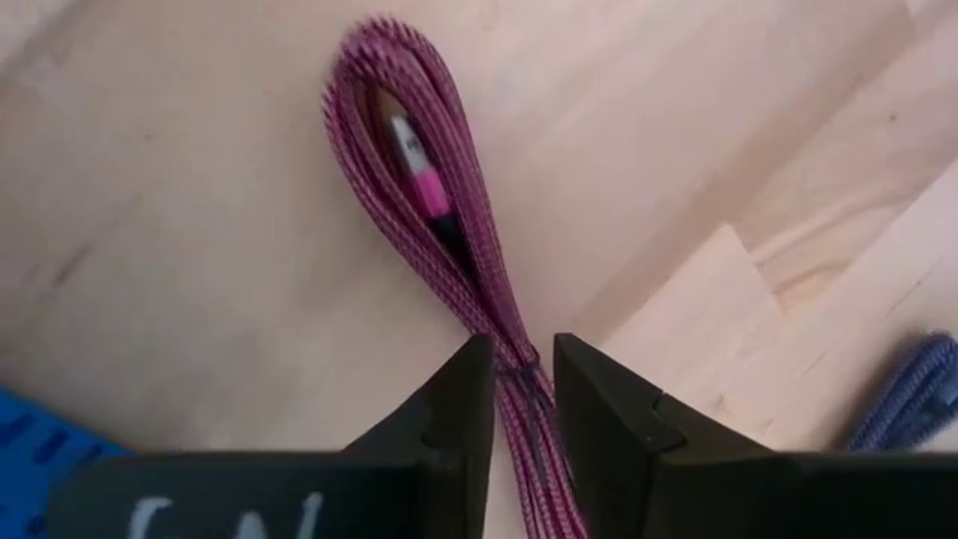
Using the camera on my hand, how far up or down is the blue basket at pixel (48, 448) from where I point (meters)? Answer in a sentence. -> In the gripper frame, the vertical correction needed to align with the blue basket is 0.011 metres down.
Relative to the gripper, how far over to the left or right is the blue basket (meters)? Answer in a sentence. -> The off-center distance of the blue basket from the gripper centerline is 0.098 metres left.
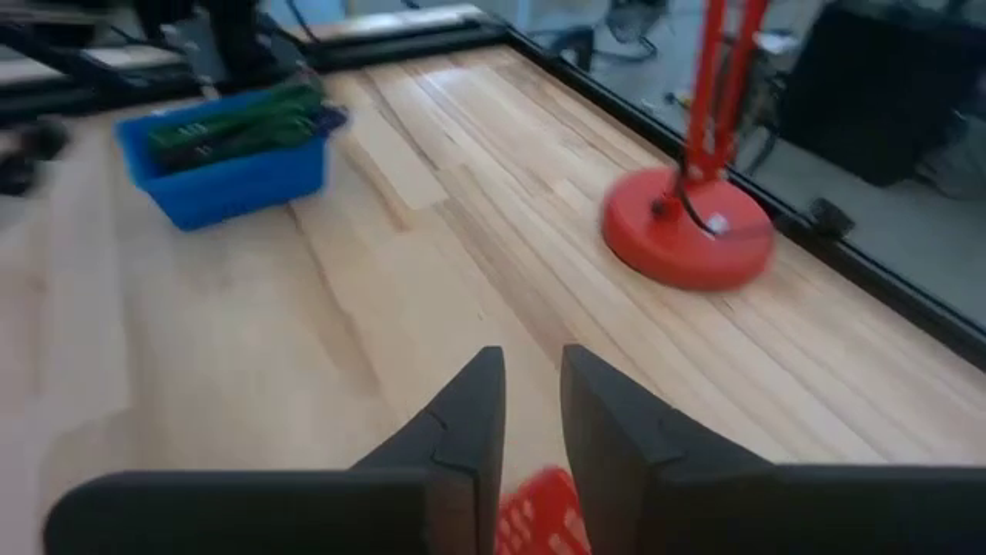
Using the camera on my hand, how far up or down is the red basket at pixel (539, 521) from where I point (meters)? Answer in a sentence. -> In the gripper frame, the vertical correction needed to align with the red basket at pixel (539, 521) is 0.133 metres down.
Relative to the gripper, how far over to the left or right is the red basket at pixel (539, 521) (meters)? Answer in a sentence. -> The off-center distance of the red basket at pixel (539, 521) from the gripper centerline is 0.013 metres right.
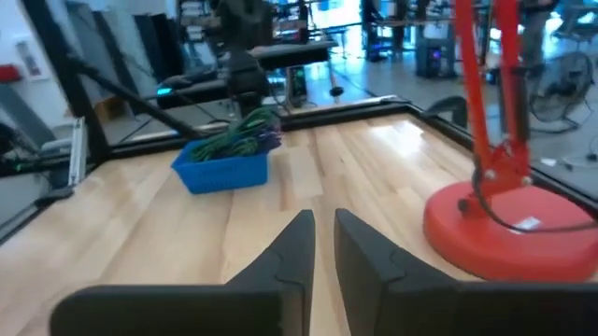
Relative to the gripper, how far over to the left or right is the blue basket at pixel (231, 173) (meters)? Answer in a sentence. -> The off-center distance of the blue basket from the gripper centerline is 0.112 metres left.
